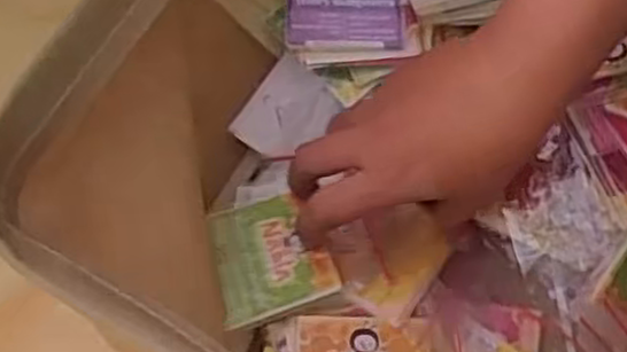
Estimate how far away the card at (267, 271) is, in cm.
41.4
